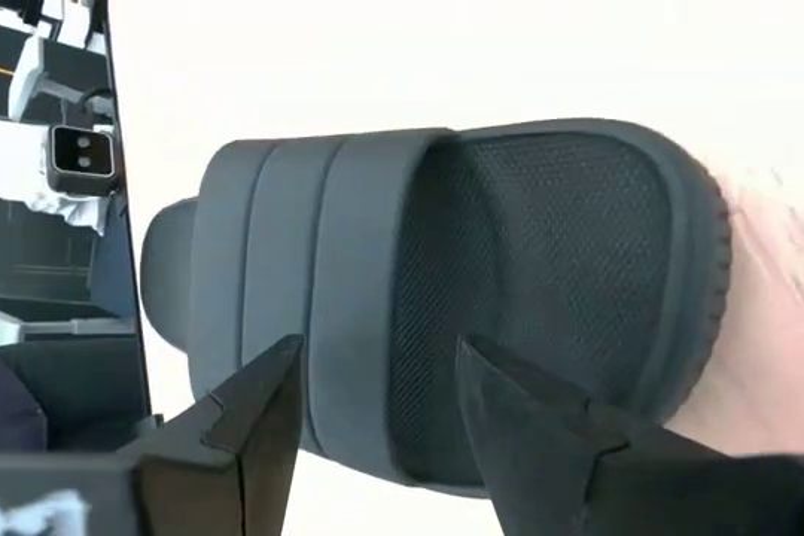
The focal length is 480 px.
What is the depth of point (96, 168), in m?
0.366
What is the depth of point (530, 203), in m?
0.105
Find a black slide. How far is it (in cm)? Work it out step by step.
Position in the image: (530, 235)
Endpoints: (427, 130), (451, 491)
Span in the image = sqrt((451 - 427)**2 + (491 - 130)**2) = 362 px
Real span ~ 8.3 cm
Depth = focal length * real span / span in the image = 480 * 8.3 / 362 = 11.0 cm
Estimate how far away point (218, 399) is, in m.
0.071
